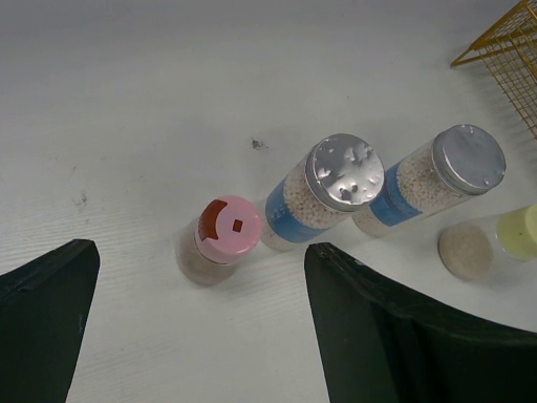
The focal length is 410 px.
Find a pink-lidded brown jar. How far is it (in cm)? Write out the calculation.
Location: (217, 244)
Endpoints: (197, 218), (239, 260)
Size in pixels = sqrt((239 - 197)^2 + (260 - 218)^2) = 59 px
True size: about 4.4 cm
Distance = focal length * true size / size in pixels = 410 * 4.4 / 59 = 30.6 cm
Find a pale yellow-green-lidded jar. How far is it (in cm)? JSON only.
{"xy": [502, 244], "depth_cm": 38.4}
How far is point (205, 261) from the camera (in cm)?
39.5
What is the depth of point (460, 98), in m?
0.536
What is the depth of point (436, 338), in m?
0.067
